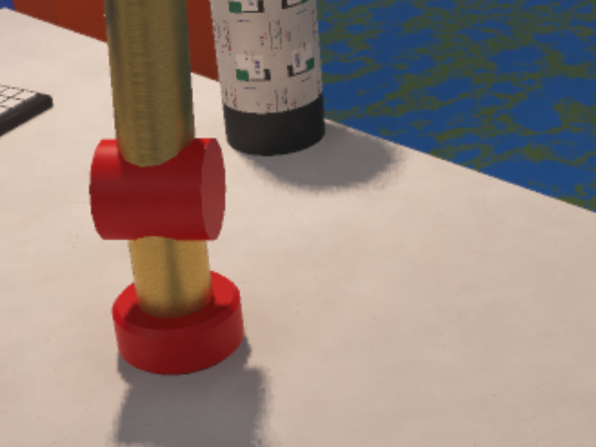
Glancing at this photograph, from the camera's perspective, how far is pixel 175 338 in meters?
0.83

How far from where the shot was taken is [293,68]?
1.09 m

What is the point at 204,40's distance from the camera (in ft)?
8.46

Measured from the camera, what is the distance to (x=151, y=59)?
0.77m

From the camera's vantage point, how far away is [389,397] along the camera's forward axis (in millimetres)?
806

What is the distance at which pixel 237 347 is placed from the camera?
85.9cm

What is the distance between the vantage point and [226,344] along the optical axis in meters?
0.85

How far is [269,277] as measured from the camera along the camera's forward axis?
94.3 centimetres

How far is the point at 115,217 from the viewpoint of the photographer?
0.80 m
